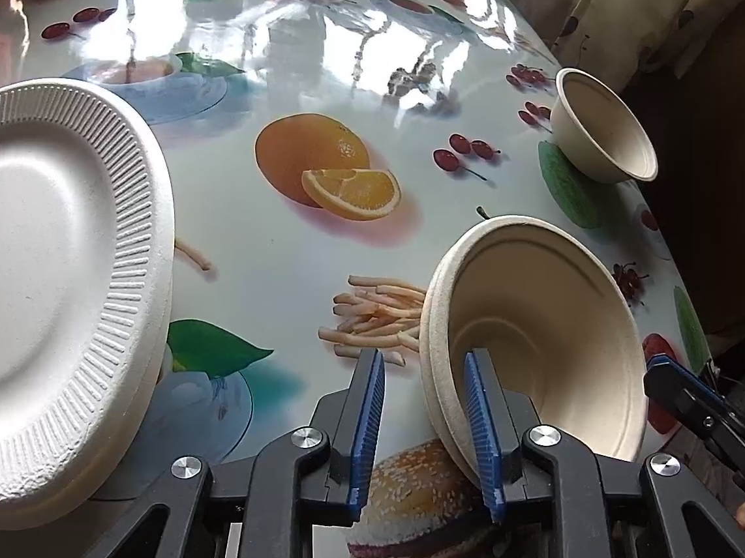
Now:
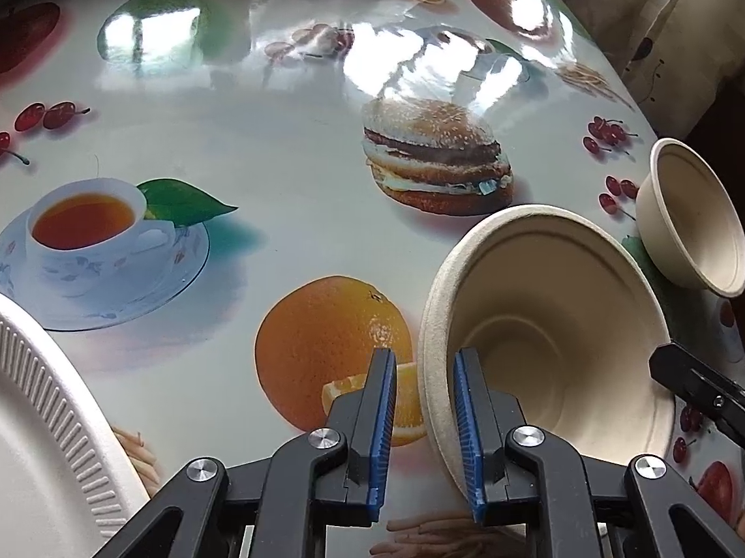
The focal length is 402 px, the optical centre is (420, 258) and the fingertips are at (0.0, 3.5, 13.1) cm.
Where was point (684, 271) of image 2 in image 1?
[600, 165]
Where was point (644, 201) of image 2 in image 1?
[557, 115]
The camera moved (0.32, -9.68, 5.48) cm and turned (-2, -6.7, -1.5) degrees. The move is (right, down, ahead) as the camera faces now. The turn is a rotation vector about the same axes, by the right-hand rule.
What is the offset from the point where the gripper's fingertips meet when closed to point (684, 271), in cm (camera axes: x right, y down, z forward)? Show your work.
Same point in image 1: (600, 165)
Lens distortion: too large to triangulate
Depth by eye ≈ 22.6 cm
Right of the camera ≈ 17.5 cm
Down from the camera ≈ 0.8 cm
Offset = (right, down, depth) - fingertips = (17.5, 0.8, 22.6) - (0.0, 3.5, 13.1) = (17.5, -2.7, 9.5) cm
Would closing now pinch that exact spot? no
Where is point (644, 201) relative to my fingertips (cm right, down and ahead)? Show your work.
Same point in image 1: (557, 115)
Lens distortion: too large to triangulate
Depth by eye ≈ 24.8 cm
Right of the camera ≈ 15.6 cm
Down from the camera ≈ -4.1 cm
Offset = (right, down, depth) - fingertips = (15.6, -4.1, 24.8) - (0.0, 3.5, 13.1) = (15.6, -7.6, 11.7) cm
Would closing now pinch that exact spot? no
